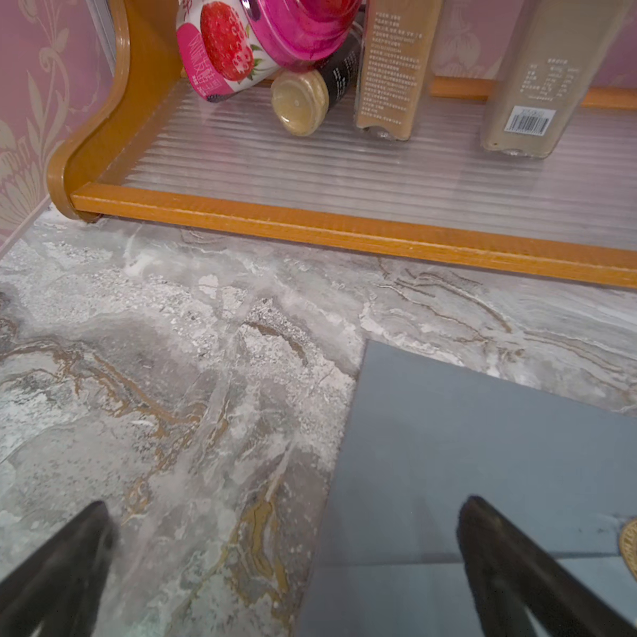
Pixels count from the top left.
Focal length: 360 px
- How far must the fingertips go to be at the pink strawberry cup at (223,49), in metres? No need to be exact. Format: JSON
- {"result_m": 0.24}
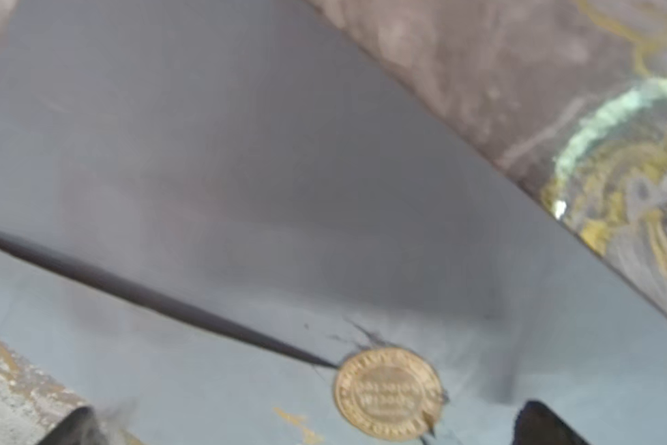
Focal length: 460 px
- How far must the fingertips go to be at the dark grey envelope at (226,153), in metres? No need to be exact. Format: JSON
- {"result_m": 0.06}
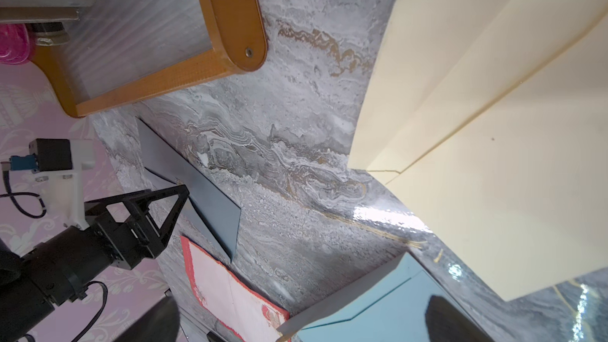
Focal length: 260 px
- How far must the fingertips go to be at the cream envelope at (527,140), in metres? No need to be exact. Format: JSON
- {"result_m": 0.13}
